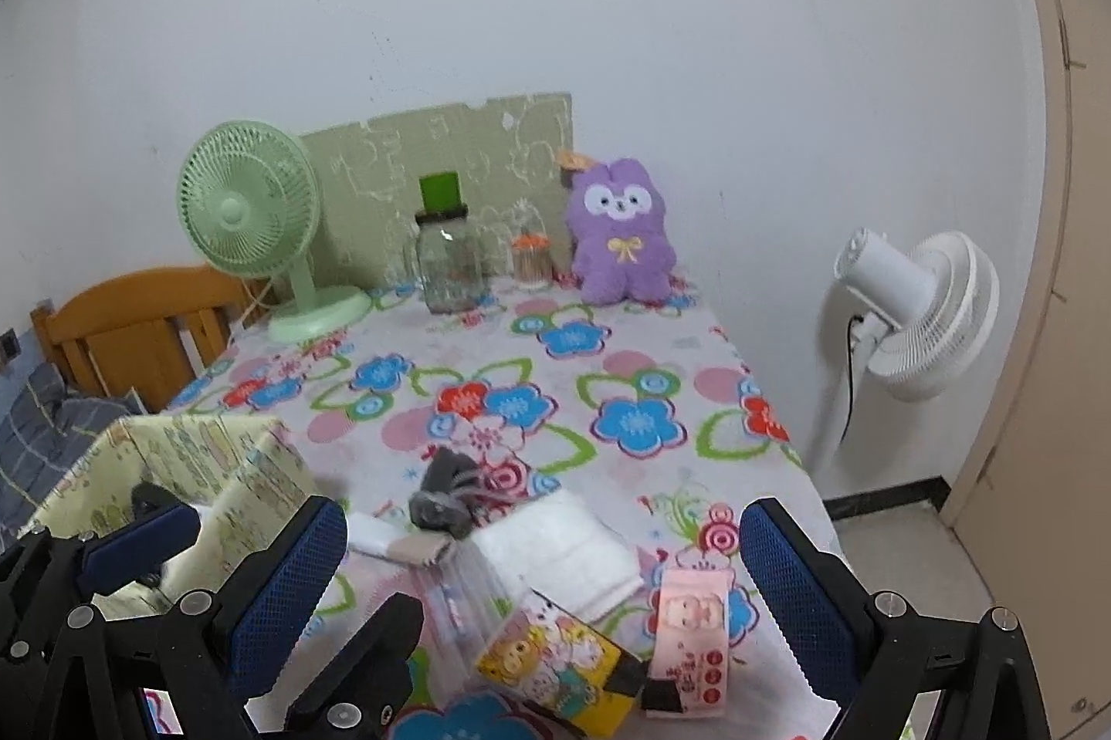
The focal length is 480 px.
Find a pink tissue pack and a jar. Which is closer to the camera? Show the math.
Pink tissue pack: pixel (692, 615), depth ≈ 22.4 cm
Jar: pixel (448, 253), depth ≈ 59.8 cm
Comparison: 22.4 < 59.8
Closer to the camera: pink tissue pack
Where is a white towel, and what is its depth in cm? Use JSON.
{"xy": [551, 545], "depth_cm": 26.2}
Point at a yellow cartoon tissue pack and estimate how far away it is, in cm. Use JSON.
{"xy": [547, 657], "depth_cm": 18.6}
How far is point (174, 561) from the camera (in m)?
0.163
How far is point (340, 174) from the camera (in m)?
0.675
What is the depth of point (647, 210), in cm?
59.9
